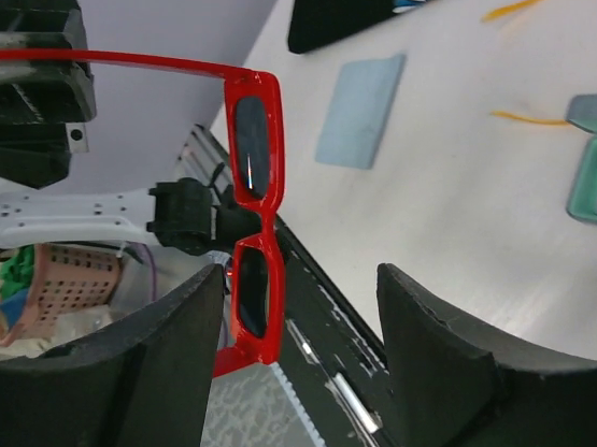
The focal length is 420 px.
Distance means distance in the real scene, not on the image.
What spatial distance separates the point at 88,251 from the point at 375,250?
2.200 ft

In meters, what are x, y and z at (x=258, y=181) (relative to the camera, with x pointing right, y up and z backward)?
(-0.019, 0.021, -0.207)

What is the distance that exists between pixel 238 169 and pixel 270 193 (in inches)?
1.14

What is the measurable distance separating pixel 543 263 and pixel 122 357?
0.348 meters

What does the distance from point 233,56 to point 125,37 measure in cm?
19.1

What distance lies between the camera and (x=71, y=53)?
0.149 m

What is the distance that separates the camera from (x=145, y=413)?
2.93 inches

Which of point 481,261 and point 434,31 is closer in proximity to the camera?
point 481,261

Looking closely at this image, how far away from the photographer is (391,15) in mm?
497

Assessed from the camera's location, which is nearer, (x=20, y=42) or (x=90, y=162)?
(x=20, y=42)

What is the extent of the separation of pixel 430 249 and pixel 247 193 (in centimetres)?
25.2

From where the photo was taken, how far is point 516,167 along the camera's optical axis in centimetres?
36.4

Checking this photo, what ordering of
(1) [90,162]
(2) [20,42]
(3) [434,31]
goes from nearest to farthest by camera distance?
(2) [20,42], (3) [434,31], (1) [90,162]

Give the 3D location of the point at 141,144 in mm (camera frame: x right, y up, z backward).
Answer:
(-296, 149, -794)

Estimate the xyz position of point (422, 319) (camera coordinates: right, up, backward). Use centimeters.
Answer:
(2.8, -2.1, -9.3)

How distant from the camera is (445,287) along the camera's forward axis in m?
0.389

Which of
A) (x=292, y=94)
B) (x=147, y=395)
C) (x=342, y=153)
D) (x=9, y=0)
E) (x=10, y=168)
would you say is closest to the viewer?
(x=147, y=395)

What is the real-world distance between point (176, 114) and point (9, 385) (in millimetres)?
808

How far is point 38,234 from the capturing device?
49.6 centimetres

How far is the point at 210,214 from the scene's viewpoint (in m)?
0.541

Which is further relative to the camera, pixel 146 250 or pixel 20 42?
pixel 146 250

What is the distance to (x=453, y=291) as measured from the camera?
0.383m

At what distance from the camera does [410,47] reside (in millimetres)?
477
